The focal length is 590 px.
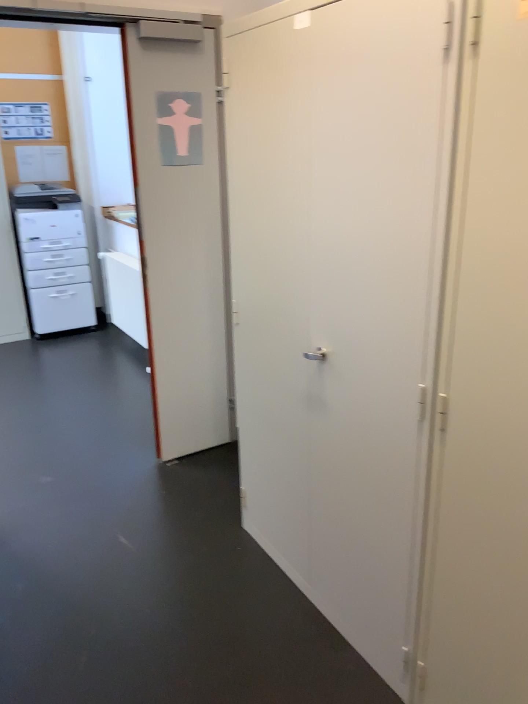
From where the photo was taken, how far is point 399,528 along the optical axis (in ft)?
5.11

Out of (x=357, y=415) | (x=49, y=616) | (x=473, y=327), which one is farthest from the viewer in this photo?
(x=49, y=616)

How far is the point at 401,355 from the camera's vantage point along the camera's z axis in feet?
4.64

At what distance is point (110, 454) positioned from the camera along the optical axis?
10.1 ft

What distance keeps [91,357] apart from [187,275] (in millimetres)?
1963

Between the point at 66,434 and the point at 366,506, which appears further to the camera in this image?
the point at 66,434

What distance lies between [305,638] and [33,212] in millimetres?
4047

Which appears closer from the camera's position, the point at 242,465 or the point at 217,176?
the point at 242,465

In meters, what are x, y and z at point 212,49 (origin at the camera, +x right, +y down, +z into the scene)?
(-0.22, -1.27, 2.52)

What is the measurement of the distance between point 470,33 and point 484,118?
160 mm

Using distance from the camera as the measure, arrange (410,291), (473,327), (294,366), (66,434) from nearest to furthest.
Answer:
(473,327), (410,291), (294,366), (66,434)

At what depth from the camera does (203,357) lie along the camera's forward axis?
300cm

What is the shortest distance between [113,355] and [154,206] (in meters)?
2.14

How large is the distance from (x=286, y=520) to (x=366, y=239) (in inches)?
44.0

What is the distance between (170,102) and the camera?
253cm

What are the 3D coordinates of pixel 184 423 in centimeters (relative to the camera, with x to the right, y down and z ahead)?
(-40, 41, 301)

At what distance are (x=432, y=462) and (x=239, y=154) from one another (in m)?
1.14

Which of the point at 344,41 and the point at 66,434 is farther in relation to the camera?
the point at 66,434

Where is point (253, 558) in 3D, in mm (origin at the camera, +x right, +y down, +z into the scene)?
(-38, 831, 2279)

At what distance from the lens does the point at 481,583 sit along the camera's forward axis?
1.33m

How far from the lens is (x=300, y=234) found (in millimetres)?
1691

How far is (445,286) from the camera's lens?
4.10 ft

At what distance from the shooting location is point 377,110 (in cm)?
133
